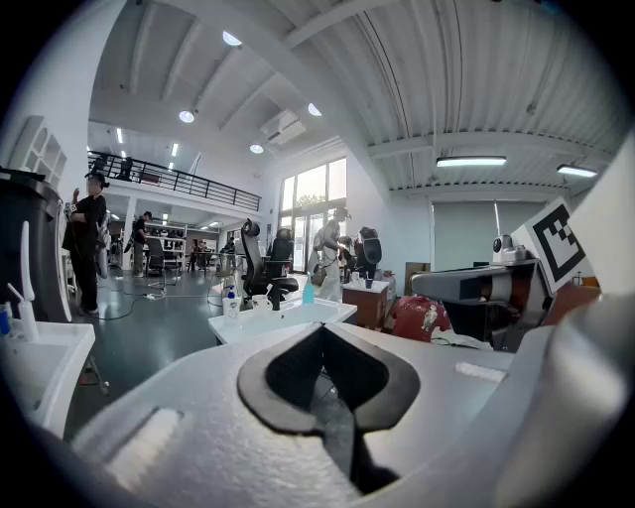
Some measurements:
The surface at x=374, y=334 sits 0.08 meters from the camera.
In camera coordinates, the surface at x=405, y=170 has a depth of 2.66 meters.
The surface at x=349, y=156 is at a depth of 4.44 meters.
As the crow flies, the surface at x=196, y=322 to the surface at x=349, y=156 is 5.59 meters.
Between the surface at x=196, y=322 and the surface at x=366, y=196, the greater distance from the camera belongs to the surface at x=366, y=196.
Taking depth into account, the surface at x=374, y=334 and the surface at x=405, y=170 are 3.58 meters apart.
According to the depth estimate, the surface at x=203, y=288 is 2.57 meters from the camera.
